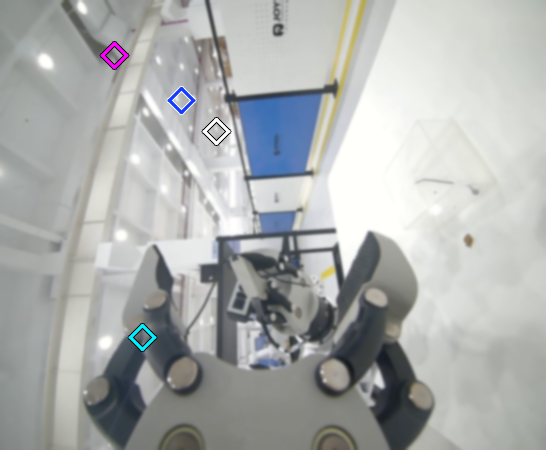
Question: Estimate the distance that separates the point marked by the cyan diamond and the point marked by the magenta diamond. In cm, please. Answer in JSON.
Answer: {"estimate_cm": 547}

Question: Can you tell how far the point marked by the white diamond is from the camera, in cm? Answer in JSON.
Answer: {"estimate_cm": 552}

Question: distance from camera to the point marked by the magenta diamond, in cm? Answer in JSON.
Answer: {"estimate_cm": 354}

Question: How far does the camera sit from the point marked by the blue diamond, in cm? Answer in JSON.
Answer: {"estimate_cm": 459}

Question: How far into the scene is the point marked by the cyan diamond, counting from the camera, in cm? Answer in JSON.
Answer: {"estimate_cm": 7}

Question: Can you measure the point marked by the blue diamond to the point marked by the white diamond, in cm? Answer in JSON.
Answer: {"estimate_cm": 116}

